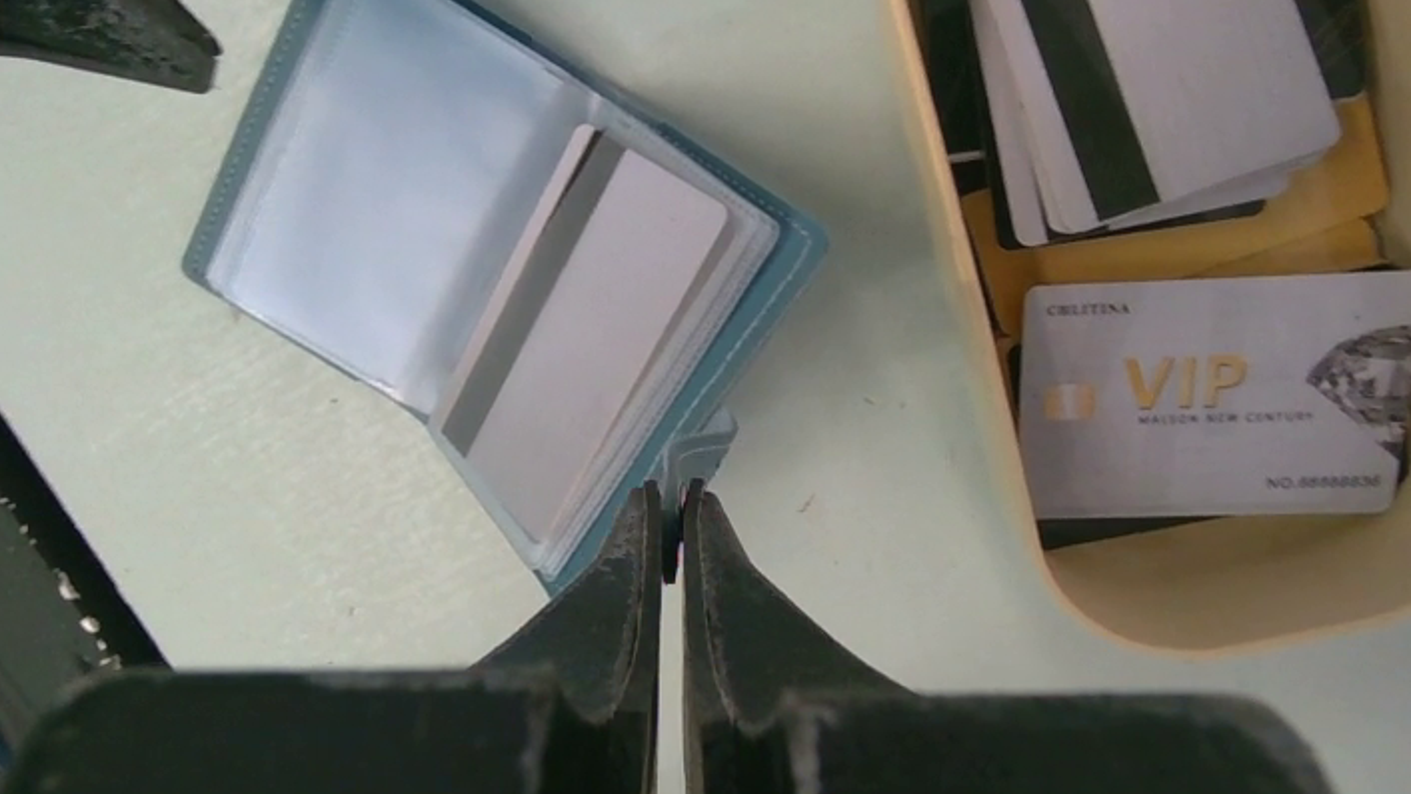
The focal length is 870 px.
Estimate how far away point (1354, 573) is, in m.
0.19
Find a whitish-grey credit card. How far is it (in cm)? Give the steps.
Location: (1214, 393)
Opposite edges: (1221, 281), (1225, 513)
Size in the image = sqrt((1225 - 1221)^2 + (513 - 281)^2) = 232 px
Physical size: about 5.5 cm
Depth = focal length * physical size / size in the image = 870 * 5.5 / 232 = 20.6 cm
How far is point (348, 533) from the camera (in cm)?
25.6
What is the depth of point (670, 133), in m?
0.21
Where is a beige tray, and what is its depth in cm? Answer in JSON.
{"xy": [1238, 583], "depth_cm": 20.2}
